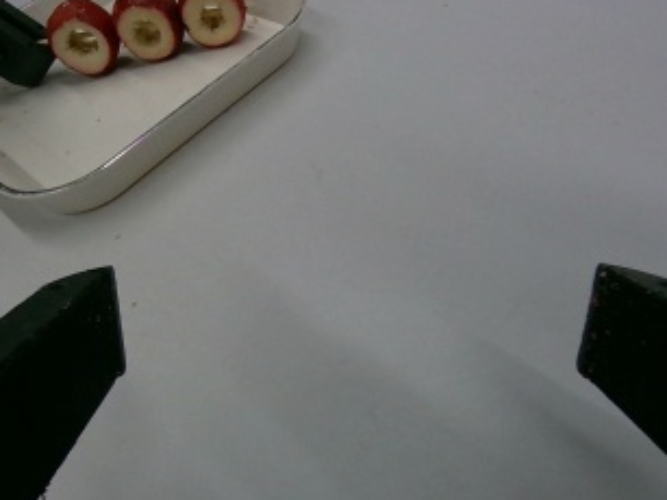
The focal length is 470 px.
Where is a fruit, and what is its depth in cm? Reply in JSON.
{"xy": [224, 14], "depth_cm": 20.4}
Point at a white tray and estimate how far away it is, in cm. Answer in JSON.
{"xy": [55, 144], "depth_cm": 19.8}
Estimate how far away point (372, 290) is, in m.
0.14
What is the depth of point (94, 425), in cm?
12.6
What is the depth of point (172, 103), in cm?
20.1
